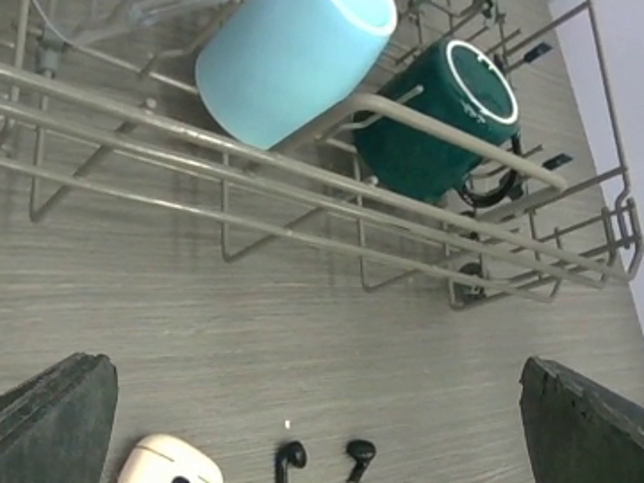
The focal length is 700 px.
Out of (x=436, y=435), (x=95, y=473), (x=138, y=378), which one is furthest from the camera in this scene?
(x=436, y=435)

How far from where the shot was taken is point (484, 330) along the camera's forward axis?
0.586 metres

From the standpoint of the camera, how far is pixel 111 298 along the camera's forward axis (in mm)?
382

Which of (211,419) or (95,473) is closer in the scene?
(95,473)

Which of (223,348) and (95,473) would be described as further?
(223,348)

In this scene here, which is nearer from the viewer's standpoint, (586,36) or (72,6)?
(72,6)

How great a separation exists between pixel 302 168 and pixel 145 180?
0.168 meters

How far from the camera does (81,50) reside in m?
0.381

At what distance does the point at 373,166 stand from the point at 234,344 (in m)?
0.160

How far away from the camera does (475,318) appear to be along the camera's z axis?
0.584m

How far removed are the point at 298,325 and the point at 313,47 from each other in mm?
179

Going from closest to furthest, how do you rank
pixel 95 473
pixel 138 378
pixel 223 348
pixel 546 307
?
pixel 95 473 < pixel 138 378 < pixel 223 348 < pixel 546 307

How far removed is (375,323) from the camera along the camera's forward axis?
0.506m

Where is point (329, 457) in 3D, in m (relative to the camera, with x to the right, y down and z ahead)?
(0.005, 0.137, 0.437)

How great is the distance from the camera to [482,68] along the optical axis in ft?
1.596

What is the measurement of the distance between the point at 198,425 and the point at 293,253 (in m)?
0.140

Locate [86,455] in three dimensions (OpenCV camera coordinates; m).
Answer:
(-0.045, 0.041, 0.130)

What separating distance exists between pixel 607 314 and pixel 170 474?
0.547 meters

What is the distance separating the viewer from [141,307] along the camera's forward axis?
0.392 m

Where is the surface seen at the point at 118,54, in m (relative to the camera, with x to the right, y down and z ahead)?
(-0.121, -0.111, 0.427)

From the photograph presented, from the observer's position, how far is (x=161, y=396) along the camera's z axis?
1.245 ft

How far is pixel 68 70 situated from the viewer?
40.2 centimetres

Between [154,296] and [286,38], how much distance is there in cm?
16.0
